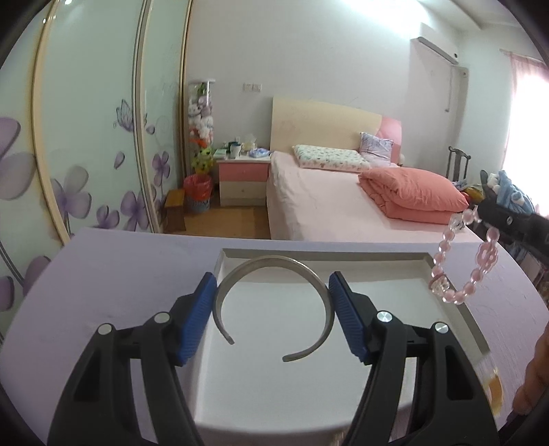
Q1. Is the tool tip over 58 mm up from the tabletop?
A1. Yep.

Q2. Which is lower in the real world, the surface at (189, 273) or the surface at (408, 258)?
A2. surface at (189, 273)

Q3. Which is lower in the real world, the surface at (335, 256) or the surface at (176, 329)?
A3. surface at (335, 256)

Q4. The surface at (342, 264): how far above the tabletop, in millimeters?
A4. 16

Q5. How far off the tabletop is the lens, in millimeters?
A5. 207

